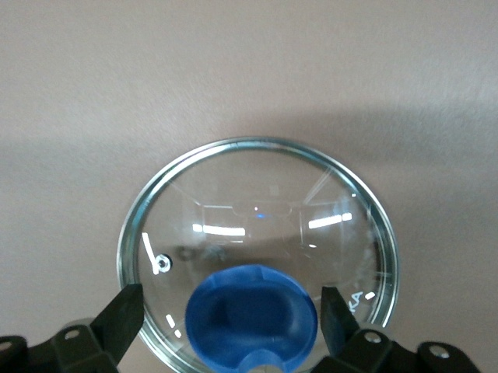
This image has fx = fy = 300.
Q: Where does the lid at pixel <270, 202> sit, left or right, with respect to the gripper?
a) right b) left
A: a
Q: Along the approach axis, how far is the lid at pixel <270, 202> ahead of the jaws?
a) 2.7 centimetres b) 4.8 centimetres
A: a
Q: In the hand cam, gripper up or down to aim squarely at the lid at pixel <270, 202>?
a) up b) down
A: a
